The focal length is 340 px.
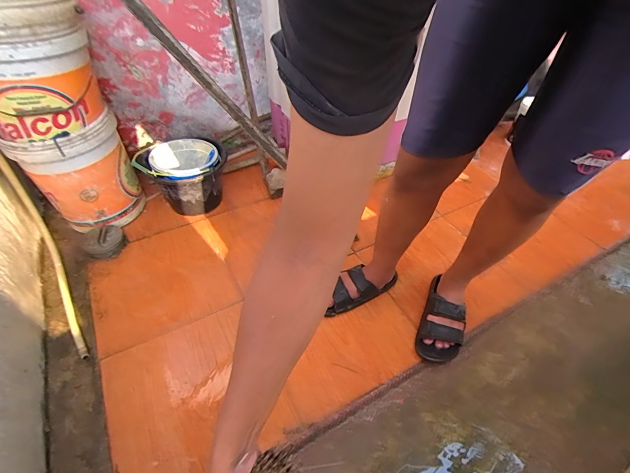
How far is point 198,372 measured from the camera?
2.819 ft

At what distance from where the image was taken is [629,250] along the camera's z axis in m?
1.177

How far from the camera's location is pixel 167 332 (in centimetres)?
93.4

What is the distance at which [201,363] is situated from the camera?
87.5 cm

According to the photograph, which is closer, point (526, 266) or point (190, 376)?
point (190, 376)

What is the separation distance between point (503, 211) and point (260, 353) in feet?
1.985

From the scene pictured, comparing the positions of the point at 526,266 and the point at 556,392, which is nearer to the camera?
the point at 556,392

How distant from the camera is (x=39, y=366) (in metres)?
0.819

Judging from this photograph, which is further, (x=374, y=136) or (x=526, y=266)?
(x=526, y=266)

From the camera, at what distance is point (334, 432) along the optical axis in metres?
0.786

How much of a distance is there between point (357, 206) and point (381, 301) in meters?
0.757

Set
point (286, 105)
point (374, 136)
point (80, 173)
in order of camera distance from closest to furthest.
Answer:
1. point (374, 136)
2. point (80, 173)
3. point (286, 105)

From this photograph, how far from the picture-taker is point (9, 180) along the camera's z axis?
964mm

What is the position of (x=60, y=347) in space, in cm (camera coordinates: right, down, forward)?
(-67.1, 29.3, 89.4)

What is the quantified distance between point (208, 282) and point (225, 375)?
1.022 ft

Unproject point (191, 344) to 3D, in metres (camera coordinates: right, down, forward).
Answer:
(-0.330, 0.291, 0.910)

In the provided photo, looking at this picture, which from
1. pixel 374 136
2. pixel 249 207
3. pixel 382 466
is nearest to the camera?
pixel 374 136

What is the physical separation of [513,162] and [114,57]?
4.151ft

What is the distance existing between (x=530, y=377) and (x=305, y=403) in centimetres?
60.7

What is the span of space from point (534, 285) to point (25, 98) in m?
1.491

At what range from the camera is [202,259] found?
3.698 ft

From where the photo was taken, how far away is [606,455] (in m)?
0.777

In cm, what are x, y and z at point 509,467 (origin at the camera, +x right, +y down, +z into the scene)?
(43.2, 51.3, 75.3)
